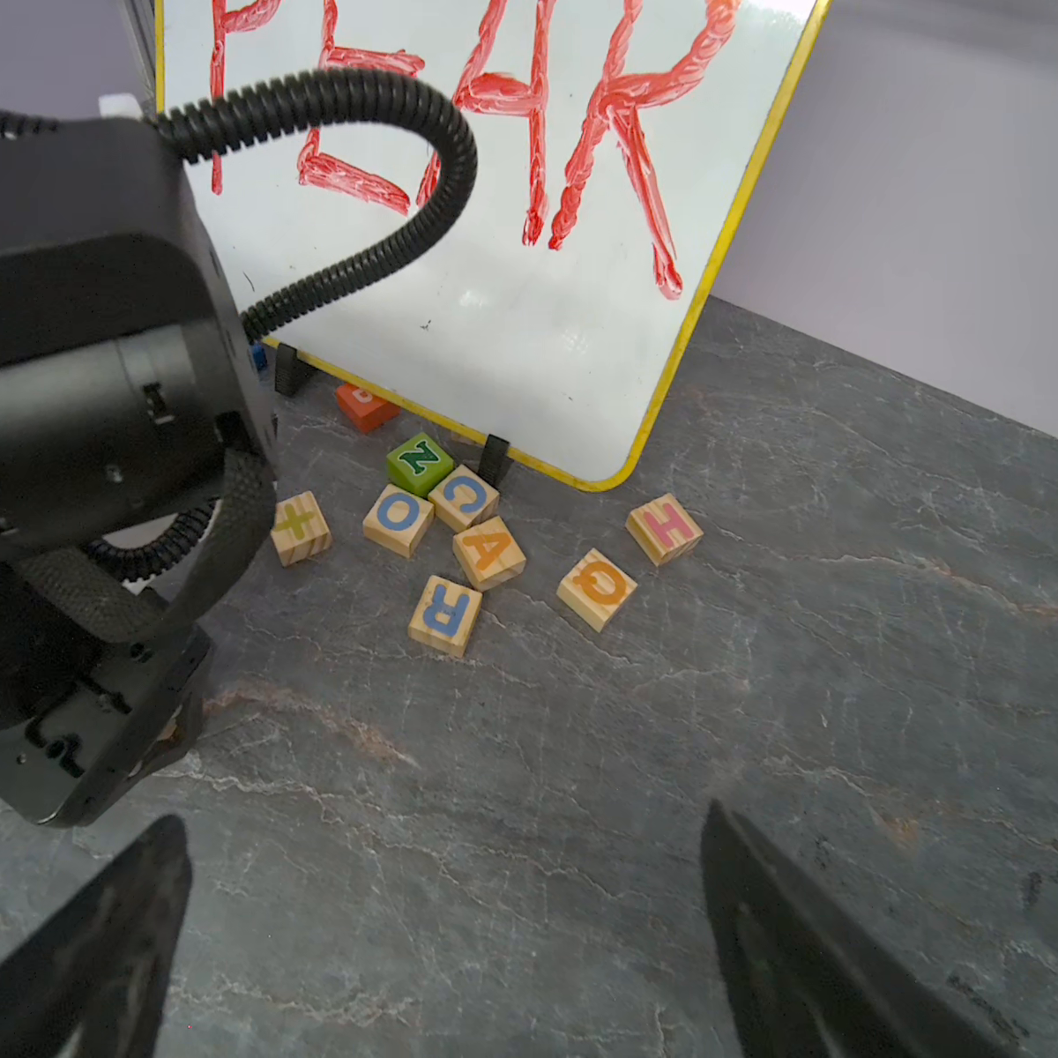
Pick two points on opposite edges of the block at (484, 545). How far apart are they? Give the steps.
Actual size ≈ 3.4 cm
Endpoints: (474, 525), (503, 582)
Size in pixels = √((503 − 474)² + (582 − 525)²) = 64 px
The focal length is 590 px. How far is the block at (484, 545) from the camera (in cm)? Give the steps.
Distance from the camera = focal length × actual size ÷ size in pixels = 590 × 3.4 ÷ 64 = 31.3 cm
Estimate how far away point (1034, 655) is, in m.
0.317
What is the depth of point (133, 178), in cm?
9.0
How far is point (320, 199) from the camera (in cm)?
34.6
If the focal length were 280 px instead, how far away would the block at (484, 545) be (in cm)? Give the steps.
Distance from the camera = focal length × actual size ÷ size in pixels = 280 × 3.4 ÷ 64 = 14.9 cm
